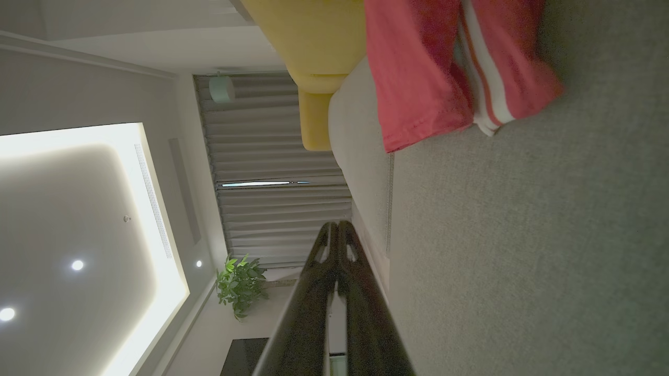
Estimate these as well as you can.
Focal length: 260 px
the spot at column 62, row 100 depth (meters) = 1.86
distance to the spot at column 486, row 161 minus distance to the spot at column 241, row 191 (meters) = -3.70
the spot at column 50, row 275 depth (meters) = 1.86
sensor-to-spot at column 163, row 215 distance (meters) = 3.08
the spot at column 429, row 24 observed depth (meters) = 0.14
